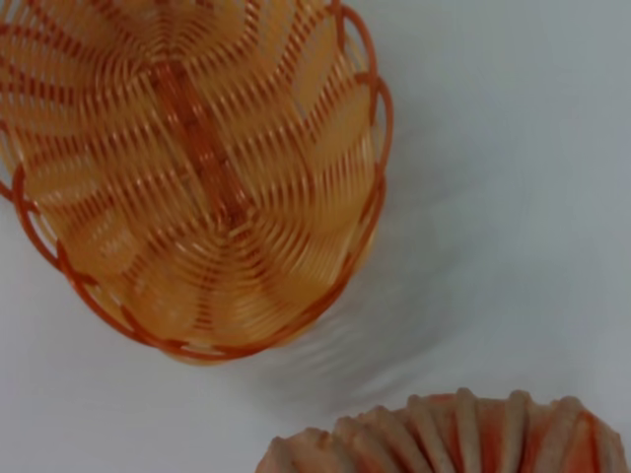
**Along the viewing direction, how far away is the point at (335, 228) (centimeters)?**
19.9cm

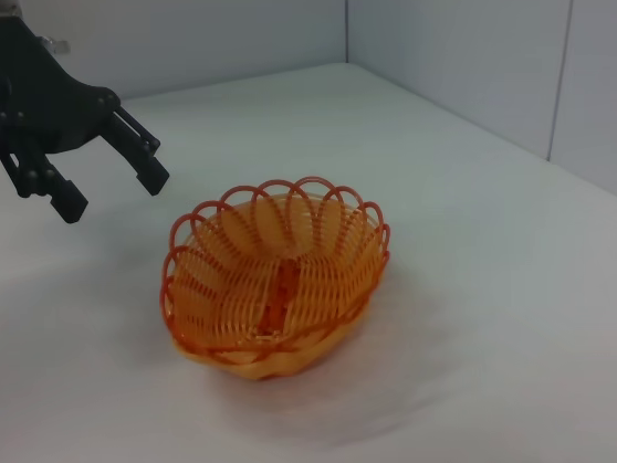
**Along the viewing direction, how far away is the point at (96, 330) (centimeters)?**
38.7cm

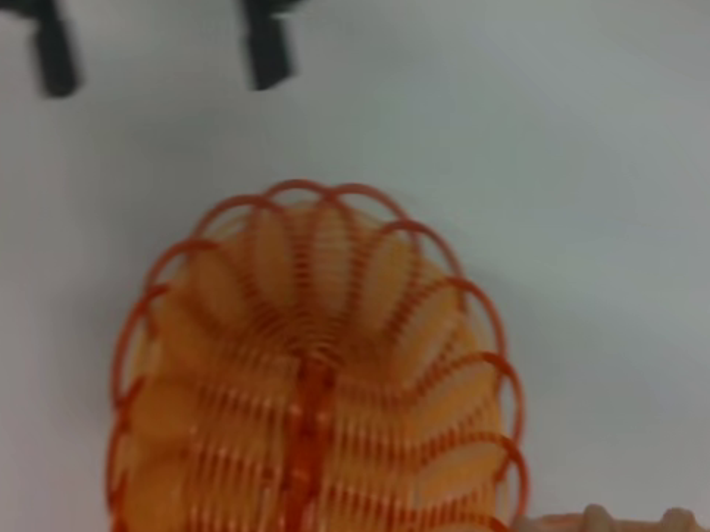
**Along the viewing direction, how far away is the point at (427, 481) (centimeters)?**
28.8cm

